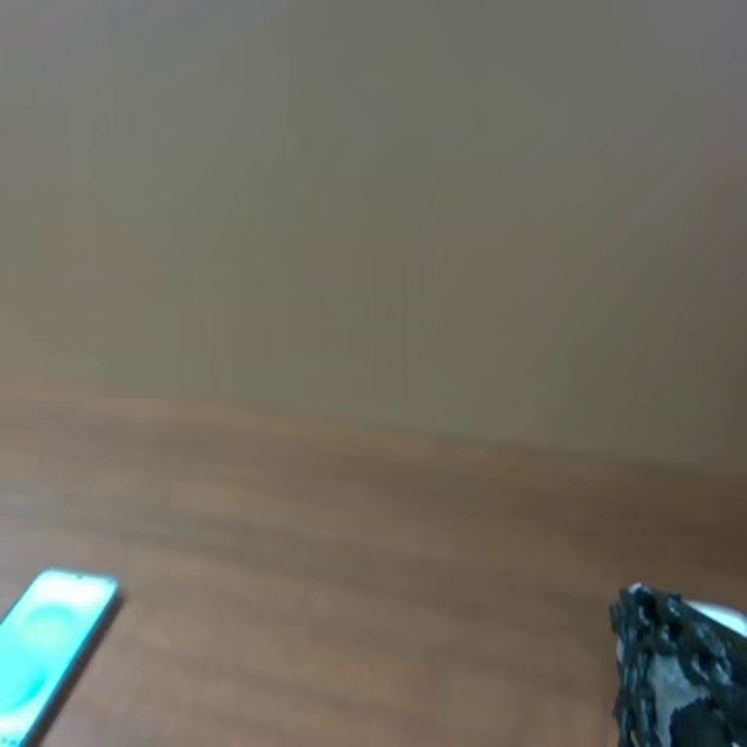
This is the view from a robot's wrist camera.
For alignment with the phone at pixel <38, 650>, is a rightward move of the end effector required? no
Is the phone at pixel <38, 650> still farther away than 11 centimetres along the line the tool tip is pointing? yes
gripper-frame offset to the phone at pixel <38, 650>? left 17.6 centimetres, then down 28.7 centimetres, then forward 25.9 centimetres
